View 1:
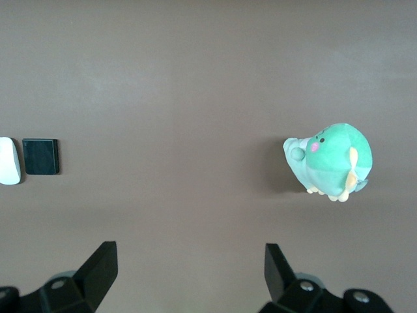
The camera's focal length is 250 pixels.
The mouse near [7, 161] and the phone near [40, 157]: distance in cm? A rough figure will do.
7
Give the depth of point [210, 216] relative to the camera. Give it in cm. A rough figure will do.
61
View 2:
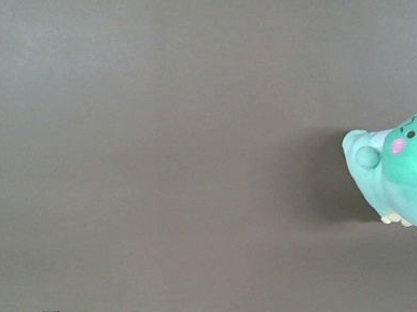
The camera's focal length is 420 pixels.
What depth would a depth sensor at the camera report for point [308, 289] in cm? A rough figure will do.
60
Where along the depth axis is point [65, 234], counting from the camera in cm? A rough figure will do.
60
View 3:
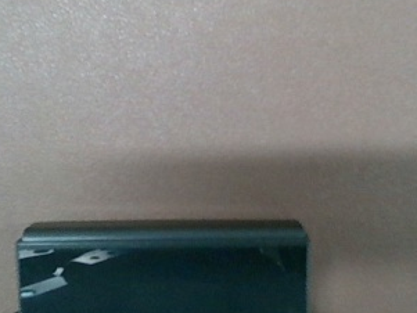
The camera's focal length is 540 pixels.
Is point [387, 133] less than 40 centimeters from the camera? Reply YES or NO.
YES.
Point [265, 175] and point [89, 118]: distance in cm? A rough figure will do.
5
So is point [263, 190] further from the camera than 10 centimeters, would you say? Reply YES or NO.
YES.
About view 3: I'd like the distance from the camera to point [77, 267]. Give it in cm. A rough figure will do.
13
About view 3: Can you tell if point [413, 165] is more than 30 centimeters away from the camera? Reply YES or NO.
NO.
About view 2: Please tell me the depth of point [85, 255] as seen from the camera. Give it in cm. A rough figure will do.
60
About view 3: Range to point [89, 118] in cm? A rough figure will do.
15
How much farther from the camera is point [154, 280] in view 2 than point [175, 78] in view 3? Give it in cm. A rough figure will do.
46
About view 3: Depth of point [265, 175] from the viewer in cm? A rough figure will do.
15
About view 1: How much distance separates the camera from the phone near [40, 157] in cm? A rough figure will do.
58
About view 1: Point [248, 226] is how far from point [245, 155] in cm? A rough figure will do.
17
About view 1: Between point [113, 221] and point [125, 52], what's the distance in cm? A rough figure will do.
40
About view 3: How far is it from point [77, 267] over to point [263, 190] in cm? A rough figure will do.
5
